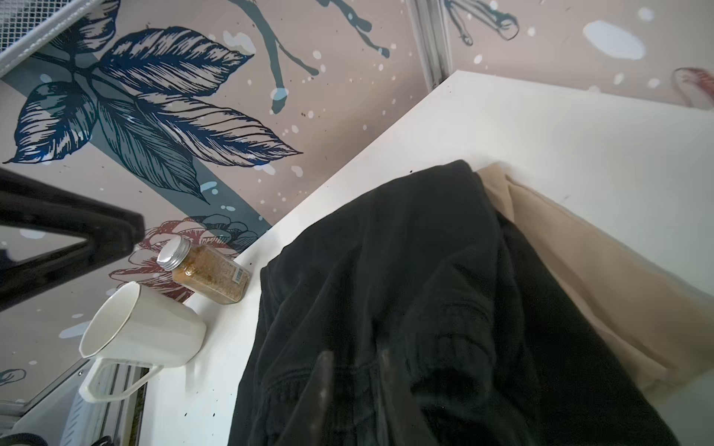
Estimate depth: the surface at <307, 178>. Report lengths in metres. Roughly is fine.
Around 0.52 metres.
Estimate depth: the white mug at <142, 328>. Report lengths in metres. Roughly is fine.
Around 0.29 metres.
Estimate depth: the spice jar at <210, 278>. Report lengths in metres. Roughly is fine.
Around 0.34 metres.
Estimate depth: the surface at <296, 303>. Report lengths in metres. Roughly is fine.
Around 0.22 metres.
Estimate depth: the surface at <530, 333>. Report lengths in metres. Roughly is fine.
Around 0.18 metres.
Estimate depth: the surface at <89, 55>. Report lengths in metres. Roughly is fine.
Around 0.31 metres.
